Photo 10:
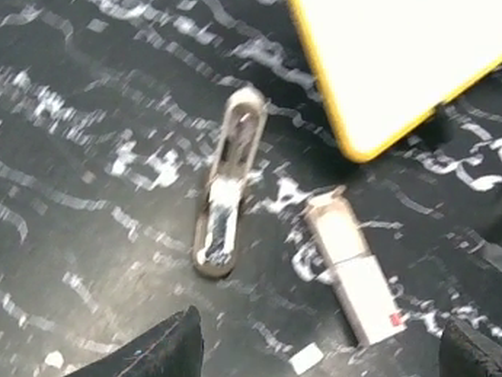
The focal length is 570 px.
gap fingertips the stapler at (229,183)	23 cm
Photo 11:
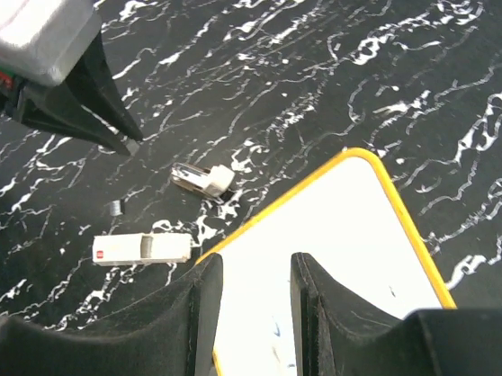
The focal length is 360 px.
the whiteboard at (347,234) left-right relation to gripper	right
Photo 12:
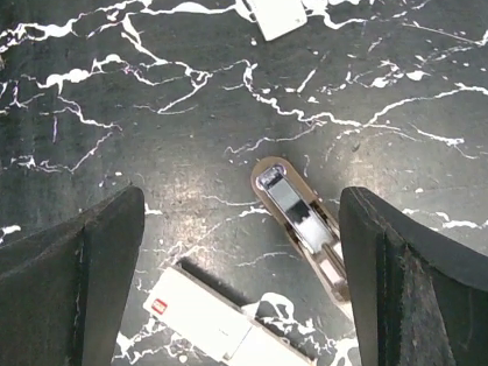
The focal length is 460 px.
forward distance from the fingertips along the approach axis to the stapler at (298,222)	5 cm
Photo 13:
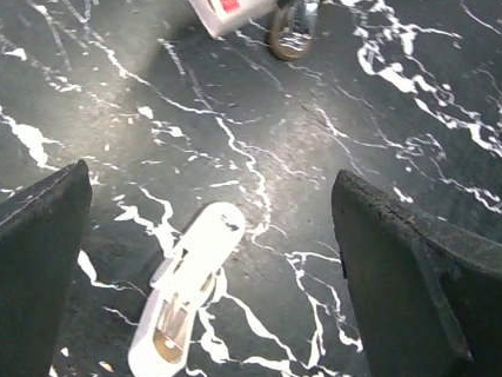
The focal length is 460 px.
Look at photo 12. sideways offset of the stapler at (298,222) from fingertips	right 3 cm
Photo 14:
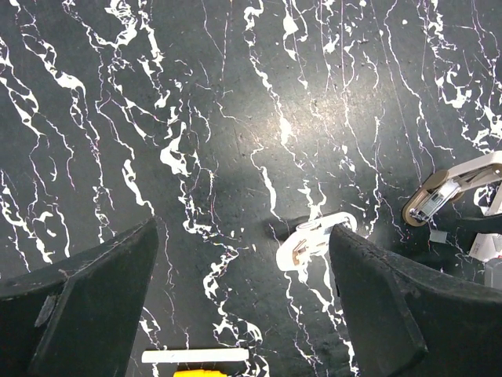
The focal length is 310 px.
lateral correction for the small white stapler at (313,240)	right 7 cm
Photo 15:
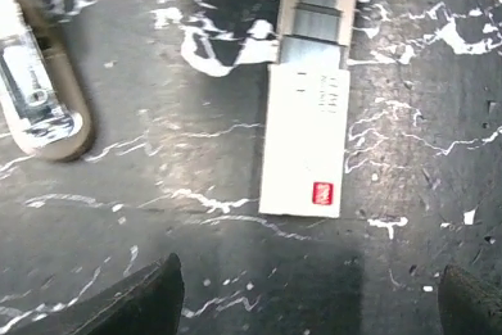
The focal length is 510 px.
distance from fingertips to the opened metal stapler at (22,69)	12 cm
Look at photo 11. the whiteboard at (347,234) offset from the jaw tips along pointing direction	6 cm
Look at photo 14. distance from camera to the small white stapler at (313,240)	32 cm
